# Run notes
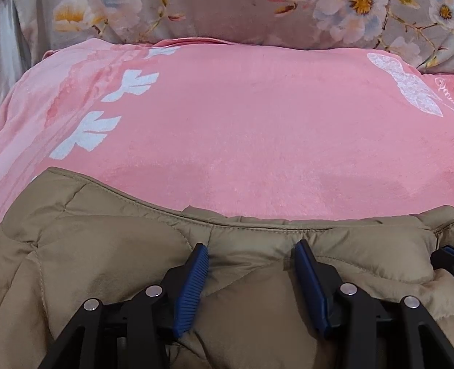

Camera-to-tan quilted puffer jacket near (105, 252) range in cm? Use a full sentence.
The distance from the camera to the tan quilted puffer jacket near (105, 252) is 11.0 cm.
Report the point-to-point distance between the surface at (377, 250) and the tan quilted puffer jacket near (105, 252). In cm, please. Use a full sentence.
Between the surface at (377, 250) and the tan quilted puffer jacket near (105, 252), the distance is 15.6 cm.
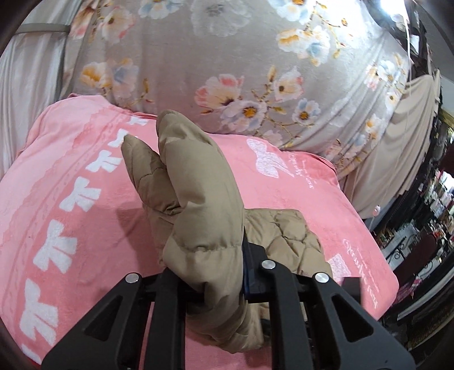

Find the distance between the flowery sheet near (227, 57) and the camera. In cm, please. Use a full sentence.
Looking through the camera, the flowery sheet near (227, 57) is about 53.8 cm away.
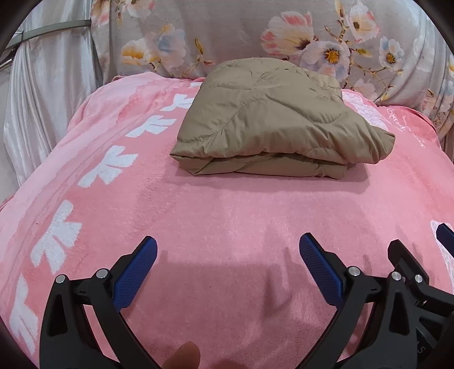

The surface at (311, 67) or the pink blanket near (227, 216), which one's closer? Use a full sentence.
The pink blanket near (227, 216) and the surface at (311, 67) differ in depth, and the closer of them is the pink blanket near (227, 216).
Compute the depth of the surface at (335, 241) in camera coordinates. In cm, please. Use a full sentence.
The camera is separated from the surface at (335, 241) by 13.5 cm.
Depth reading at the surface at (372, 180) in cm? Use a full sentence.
The surface at (372, 180) has a depth from the camera of 19.1 cm.
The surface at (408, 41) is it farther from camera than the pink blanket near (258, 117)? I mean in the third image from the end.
Yes.
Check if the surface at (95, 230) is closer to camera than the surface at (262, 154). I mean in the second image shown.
Yes.
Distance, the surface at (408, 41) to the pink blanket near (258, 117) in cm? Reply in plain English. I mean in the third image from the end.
Straight-line distance, the surface at (408, 41) to the pink blanket near (258, 117): 59.7 cm.
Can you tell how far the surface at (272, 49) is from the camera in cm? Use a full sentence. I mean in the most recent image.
The range from the camera to the surface at (272, 49) is 43.9 cm.
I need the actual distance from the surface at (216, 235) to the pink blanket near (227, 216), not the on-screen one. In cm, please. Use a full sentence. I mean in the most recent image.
distance from the surface at (216, 235) to the pink blanket near (227, 216) is roughly 2.4 cm
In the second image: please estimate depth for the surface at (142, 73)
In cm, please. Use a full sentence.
Seen from the camera, the surface at (142, 73) lies at a depth of 54.6 cm.
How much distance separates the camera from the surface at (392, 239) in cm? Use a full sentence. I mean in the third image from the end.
The range from the camera to the surface at (392, 239) is 10.4 cm.
